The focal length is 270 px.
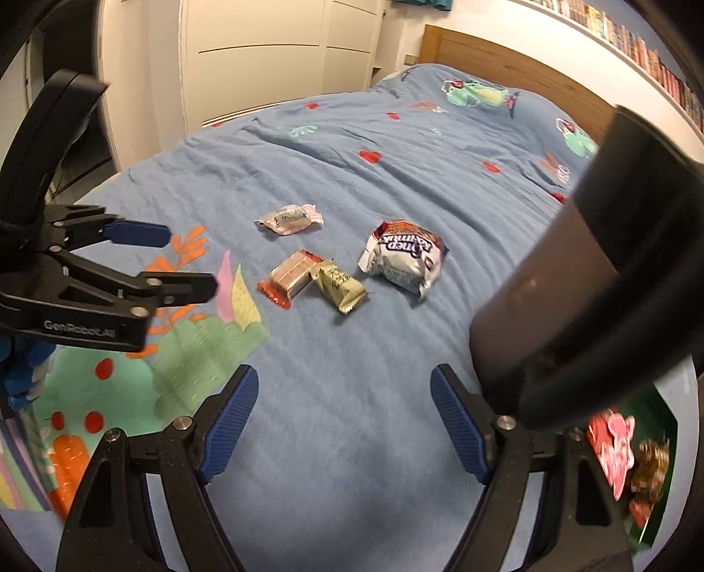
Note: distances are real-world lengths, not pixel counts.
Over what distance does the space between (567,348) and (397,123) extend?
2.224ft

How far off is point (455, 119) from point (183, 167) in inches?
36.70

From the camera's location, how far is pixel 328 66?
40.57 inches

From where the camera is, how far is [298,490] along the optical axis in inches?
5.47

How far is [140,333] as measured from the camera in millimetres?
88

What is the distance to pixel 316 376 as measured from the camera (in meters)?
0.191

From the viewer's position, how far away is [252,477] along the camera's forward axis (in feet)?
0.461

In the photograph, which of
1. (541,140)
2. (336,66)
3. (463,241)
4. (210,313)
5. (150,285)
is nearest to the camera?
(150,285)

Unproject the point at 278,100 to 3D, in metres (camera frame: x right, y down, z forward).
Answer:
(-0.303, -0.892, 0.984)

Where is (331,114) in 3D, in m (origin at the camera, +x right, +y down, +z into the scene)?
(-0.035, -0.473, 0.600)

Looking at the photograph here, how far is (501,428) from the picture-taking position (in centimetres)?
6.6

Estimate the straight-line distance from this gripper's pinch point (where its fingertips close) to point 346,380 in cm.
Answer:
6.8

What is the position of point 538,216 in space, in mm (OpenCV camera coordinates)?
(354, -141, 385)

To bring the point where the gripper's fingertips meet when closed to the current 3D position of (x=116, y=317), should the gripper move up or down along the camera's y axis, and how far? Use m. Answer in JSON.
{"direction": "up", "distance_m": 0.027}

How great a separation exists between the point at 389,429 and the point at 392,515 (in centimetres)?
6.4

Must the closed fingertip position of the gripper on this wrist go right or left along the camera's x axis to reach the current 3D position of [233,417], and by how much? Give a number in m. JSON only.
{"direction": "left", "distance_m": 0.041}

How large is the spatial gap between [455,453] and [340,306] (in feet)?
0.472

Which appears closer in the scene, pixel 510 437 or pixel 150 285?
pixel 510 437

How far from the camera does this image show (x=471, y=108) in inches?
32.94

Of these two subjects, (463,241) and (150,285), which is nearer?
(150,285)

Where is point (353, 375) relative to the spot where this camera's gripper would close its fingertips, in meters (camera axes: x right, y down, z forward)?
(0.006, 0.024, 0.065)

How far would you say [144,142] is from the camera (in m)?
0.924

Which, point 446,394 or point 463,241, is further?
point 463,241

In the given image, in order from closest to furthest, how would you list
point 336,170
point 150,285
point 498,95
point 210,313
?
point 150,285
point 210,313
point 336,170
point 498,95

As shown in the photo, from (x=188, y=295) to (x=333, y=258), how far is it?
0.153m

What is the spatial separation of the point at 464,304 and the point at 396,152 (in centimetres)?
33.4

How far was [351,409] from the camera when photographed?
0.178 meters
